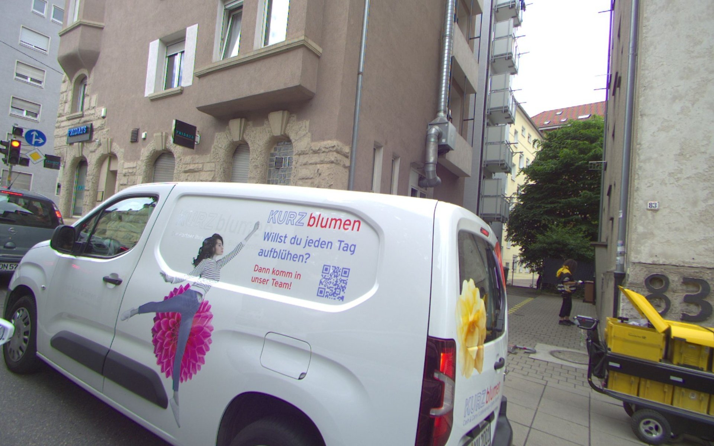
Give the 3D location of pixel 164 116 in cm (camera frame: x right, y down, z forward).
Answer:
(-596, -346, 1127)

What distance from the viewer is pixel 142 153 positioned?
38.4 ft

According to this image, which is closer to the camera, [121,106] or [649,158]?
[649,158]

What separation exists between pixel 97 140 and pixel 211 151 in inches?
265

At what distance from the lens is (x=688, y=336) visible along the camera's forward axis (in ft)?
11.7

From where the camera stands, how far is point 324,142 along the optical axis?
7795 mm

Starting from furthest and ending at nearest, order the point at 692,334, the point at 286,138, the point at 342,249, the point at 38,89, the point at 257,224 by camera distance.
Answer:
the point at 38,89, the point at 286,138, the point at 692,334, the point at 257,224, the point at 342,249

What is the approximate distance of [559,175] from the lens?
2181 centimetres

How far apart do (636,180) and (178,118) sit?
1111 cm

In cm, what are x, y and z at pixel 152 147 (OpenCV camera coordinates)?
(-646, -259, 1151)

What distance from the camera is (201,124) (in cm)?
1023

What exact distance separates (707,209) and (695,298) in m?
1.07

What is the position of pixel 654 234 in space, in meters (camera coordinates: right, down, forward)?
(3.84, 0.02, 4.76)

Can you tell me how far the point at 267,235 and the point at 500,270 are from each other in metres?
1.33

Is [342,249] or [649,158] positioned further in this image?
[649,158]

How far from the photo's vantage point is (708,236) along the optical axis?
4.50 m

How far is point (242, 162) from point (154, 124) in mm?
4098

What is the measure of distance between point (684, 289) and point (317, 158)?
6288 millimetres

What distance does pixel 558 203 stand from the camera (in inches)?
896

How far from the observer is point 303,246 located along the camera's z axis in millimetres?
1906

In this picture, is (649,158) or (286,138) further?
(286,138)

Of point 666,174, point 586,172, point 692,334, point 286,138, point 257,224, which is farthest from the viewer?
point 586,172

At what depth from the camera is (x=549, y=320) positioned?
34.7 ft
